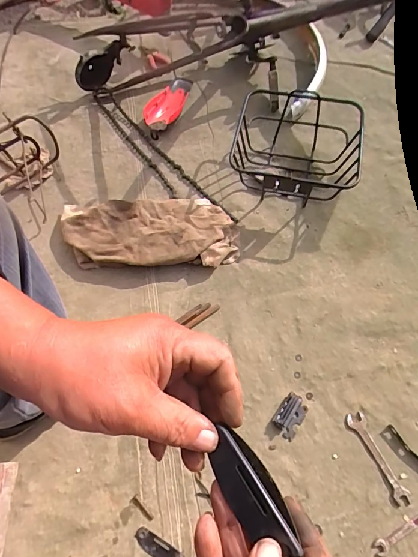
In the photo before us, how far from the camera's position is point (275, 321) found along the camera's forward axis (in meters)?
0.70

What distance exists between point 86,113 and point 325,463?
3.124 feet

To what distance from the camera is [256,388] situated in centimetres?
65.2

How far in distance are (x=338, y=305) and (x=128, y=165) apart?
1.888ft

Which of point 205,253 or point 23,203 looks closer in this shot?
point 205,253

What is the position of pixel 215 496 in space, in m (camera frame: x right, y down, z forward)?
(0.004, 0.136, 0.222)

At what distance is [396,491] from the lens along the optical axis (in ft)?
1.91

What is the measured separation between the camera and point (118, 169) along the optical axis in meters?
0.86

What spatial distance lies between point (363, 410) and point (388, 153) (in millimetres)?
580

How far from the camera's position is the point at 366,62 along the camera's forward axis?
926 mm

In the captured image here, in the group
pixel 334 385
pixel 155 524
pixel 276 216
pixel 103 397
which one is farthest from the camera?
pixel 276 216

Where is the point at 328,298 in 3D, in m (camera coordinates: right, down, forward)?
(0.237, 0.039, 0.707)

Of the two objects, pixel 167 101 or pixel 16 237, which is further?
pixel 167 101

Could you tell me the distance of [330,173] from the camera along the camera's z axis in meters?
0.80

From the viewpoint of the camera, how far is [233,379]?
8.91 inches

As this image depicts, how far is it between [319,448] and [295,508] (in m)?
0.47

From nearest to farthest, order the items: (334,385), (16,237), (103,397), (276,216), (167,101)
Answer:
(103,397) < (16,237) < (334,385) < (276,216) < (167,101)

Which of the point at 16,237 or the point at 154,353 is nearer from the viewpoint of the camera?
the point at 154,353

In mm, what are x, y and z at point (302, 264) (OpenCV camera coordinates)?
(193, -29, 739)

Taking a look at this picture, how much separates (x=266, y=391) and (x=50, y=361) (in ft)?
1.70

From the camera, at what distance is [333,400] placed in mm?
646

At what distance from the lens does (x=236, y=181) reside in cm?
81.0

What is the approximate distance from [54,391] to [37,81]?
1.08 m
